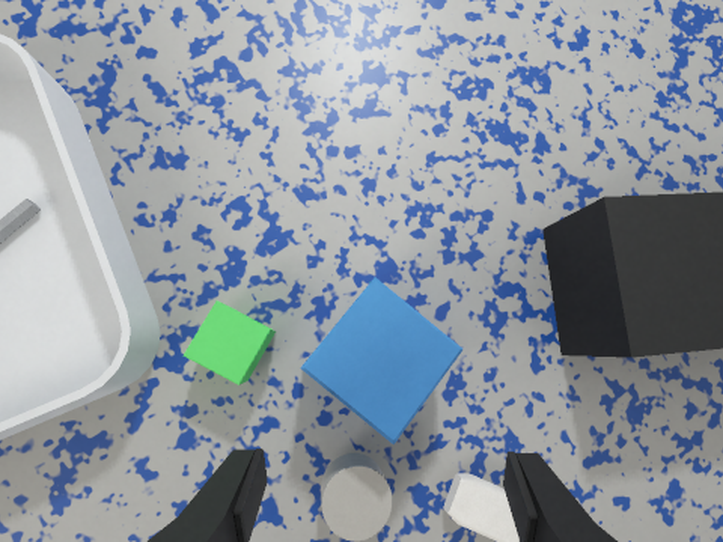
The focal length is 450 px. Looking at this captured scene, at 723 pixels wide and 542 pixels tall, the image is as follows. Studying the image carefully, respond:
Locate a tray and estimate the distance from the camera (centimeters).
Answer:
(24,286), 19.2 centimeters

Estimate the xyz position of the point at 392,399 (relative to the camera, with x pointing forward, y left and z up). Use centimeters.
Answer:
(16.0, -1.1, -4.6)

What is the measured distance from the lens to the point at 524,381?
0.685 ft

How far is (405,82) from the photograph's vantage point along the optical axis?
0.750 feet

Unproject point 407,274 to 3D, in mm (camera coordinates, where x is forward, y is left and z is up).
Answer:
(212, -22, -2)

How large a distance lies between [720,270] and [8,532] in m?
0.298

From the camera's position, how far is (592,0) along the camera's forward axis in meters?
0.249

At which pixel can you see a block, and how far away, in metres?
(229, 344), 0.175 metres

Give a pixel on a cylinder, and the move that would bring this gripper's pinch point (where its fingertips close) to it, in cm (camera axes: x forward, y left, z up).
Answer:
[356, 497], offset (3.8, 0.9, -2.8)

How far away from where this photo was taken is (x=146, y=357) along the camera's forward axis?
0.609 ft

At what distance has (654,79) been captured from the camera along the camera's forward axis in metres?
0.244

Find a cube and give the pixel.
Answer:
(383,360)

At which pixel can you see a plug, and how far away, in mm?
(481, 508), 187 mm

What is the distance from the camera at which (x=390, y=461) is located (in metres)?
0.197

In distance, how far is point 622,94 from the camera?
0.790 feet

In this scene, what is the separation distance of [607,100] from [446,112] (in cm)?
9.1

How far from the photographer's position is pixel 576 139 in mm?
233

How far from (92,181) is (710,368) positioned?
299mm

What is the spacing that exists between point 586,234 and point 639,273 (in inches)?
1.04
